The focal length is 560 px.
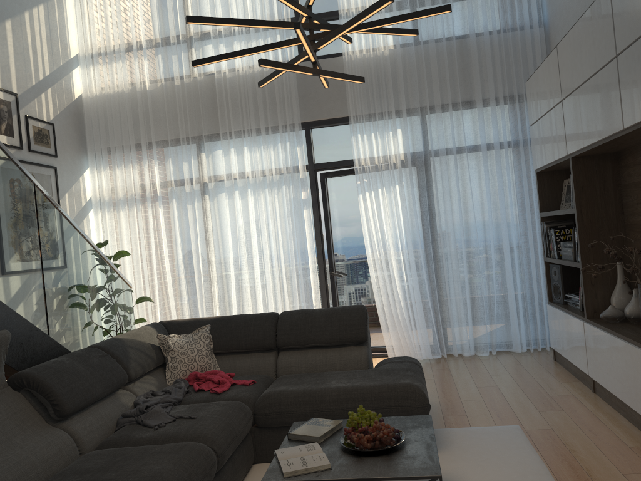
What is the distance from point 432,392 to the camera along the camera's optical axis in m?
4.32

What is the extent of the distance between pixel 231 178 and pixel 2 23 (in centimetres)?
240

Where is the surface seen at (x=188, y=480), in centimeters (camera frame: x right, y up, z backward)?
(-53, -96, -222)

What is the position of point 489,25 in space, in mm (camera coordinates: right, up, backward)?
(1638, 2081, -5388)

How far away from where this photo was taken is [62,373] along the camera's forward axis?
2.83 m

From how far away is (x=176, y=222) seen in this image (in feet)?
19.2

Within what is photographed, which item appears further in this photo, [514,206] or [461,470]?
[514,206]

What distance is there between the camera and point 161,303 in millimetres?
5761

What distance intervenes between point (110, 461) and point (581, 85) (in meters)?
3.43

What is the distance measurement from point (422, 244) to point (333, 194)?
3.71ft

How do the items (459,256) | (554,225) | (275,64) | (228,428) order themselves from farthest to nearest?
(459,256) > (554,225) > (228,428) > (275,64)

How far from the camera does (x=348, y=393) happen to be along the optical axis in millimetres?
3136

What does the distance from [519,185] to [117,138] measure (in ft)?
13.5

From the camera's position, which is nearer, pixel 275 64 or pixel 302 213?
pixel 275 64

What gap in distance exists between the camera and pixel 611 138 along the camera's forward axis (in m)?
3.16

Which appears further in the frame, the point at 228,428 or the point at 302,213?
the point at 302,213

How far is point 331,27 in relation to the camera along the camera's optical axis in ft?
8.08

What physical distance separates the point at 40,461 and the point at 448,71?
15.1 feet

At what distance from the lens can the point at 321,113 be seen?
5682 mm

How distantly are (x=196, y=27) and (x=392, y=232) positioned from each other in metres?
2.91

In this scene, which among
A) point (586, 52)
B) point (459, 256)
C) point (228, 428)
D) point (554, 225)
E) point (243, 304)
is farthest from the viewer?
point (243, 304)

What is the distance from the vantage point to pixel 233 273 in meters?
5.66

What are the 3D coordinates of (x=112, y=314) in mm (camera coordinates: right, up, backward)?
(-1489, -532, -3983)
